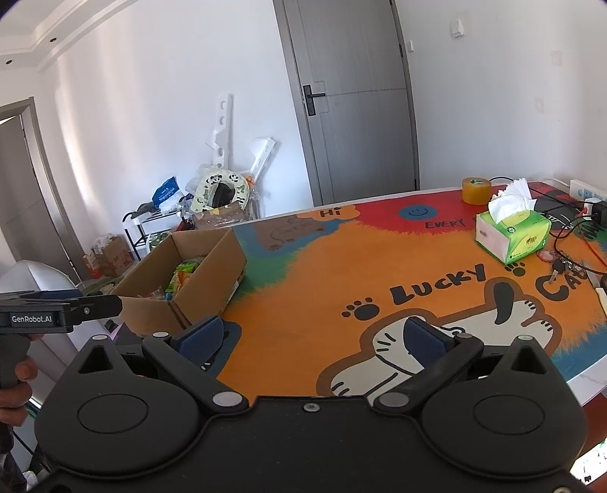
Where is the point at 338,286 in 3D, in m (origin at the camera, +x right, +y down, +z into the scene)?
(0.043, 0.060, 0.468)

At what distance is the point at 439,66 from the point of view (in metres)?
1.27

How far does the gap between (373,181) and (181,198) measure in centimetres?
155.1

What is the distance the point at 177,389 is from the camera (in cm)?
5.5

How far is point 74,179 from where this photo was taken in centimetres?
201.9

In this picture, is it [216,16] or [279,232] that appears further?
[216,16]

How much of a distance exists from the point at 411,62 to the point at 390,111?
438 millimetres

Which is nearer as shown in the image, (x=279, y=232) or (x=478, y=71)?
(x=279, y=232)

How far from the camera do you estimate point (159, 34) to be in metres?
1.49

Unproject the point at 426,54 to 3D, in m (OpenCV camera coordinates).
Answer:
(0.720, -1.232, 1.366)

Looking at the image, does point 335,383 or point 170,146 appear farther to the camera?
point 170,146

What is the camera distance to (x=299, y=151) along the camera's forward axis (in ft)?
6.73

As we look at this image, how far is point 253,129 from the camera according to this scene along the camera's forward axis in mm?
1954

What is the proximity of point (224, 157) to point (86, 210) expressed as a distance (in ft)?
5.67

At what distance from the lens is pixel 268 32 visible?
1.58 m

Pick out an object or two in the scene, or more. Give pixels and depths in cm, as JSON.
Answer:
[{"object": "green tissue box", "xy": [512, 235], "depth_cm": 38.5}]

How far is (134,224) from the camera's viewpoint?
2.06 meters

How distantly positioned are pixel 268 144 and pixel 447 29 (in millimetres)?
1409
